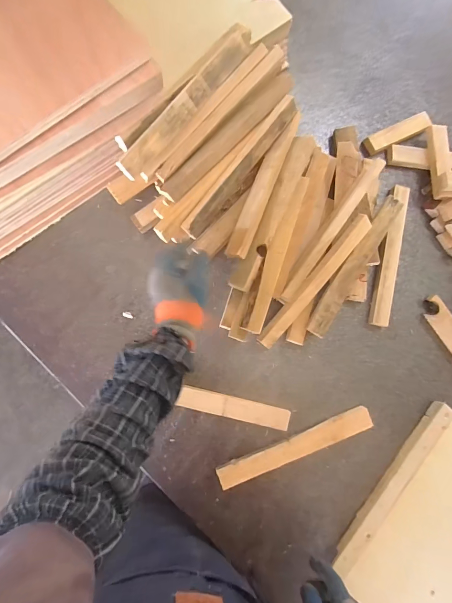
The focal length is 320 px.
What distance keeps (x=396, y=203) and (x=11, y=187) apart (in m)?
0.653

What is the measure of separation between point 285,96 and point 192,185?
0.216 m

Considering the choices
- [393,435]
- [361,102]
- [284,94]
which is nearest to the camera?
[284,94]

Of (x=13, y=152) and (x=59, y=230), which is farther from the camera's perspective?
(x=59, y=230)

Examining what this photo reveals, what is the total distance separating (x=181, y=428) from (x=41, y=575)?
0.330 metres

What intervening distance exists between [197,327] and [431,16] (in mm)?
886

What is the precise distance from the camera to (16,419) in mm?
1308

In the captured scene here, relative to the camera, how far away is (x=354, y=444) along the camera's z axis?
22.74 inches

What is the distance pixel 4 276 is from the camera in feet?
1.867

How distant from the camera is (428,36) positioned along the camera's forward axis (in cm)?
70.9

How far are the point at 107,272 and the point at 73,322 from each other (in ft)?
0.356

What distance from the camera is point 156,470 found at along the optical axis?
0.559 meters

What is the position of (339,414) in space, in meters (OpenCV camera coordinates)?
(0.206, 0.206, 0.583)

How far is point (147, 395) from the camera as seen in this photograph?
40.2 cm

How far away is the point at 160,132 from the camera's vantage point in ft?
1.597

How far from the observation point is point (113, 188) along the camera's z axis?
0.534 metres

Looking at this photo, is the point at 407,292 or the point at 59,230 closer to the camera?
the point at 59,230

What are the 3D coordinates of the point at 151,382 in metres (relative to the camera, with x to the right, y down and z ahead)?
(-0.093, 0.100, 0.399)

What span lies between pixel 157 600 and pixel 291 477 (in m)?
0.275

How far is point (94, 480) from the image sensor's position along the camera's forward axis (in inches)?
13.13

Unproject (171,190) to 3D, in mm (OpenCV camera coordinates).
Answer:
(-89, -181, 522)

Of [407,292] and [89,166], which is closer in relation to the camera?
[89,166]

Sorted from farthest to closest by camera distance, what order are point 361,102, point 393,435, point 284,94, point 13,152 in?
1. point 361,102
2. point 393,435
3. point 284,94
4. point 13,152
